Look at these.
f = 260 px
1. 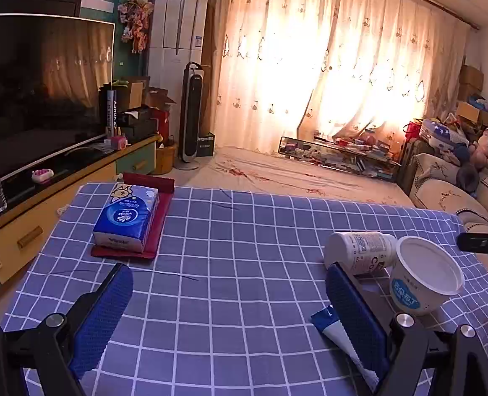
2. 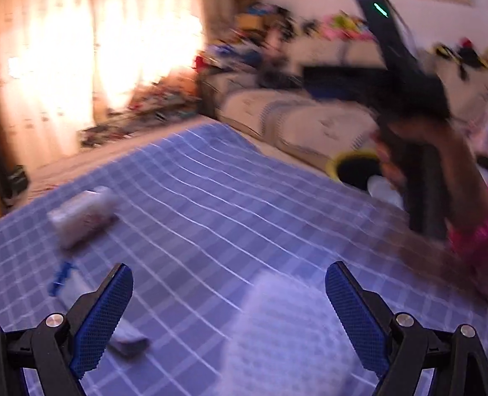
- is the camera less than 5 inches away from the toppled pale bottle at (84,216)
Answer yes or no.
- No
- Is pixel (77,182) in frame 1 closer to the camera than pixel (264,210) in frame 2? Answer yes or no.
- No
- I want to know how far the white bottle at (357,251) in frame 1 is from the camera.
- About 9.2 inches
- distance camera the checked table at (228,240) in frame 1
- About 11.1 inches
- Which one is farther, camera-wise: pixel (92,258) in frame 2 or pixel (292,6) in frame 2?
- Pixel (292,6) in frame 2
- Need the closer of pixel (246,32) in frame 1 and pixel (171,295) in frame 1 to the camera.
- Pixel (171,295) in frame 1
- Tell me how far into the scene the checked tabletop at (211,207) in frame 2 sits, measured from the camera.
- About 12.2 inches
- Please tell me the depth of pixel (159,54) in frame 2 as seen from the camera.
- About 92.4 inches
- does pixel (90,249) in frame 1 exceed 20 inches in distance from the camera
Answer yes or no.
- No
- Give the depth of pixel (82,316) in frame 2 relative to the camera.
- About 2.6 inches
